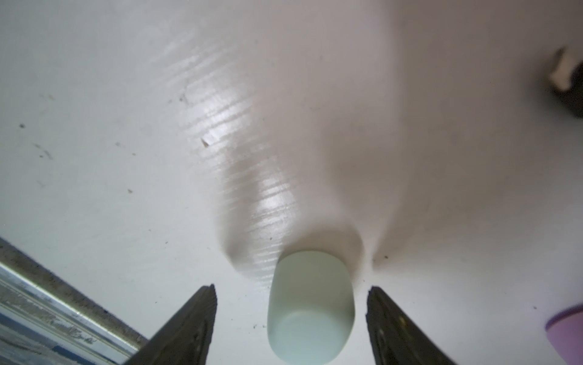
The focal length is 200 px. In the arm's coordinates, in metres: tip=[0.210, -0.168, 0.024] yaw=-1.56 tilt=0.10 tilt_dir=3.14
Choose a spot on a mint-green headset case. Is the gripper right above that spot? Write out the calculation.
Mint-green headset case: at (310, 303)
Where the gripper would land: (290, 297)
Offset right in the image: about 0.009 m
Offset up in the image: about 0.008 m (measured in the arm's xy plane; from this camera angle, the point appears below the landing spot)
Image right, in the arm's axes = (cos(yaw), sin(yaw)) = (cos(-1.56), sin(-1.56)) = (0.011, -1.000)
Image up, in the arm's axes = (-sin(yaw), cos(yaw)) = (1.000, 0.011)
Move = offset right * image right + offset up * image up = 0.009 * (0.011, -1.000) + 0.008 * (1.000, 0.011) = (0.008, -0.009) m
New position = tip + move = (0.210, -0.168) + (0.008, -0.009) = (0.218, -0.177) m
Distance to move = sqrt(0.008^2 + (-0.009)^2) = 0.012 m
Lined up (within 0.02 m)? 0.012 < 0.02, so yes
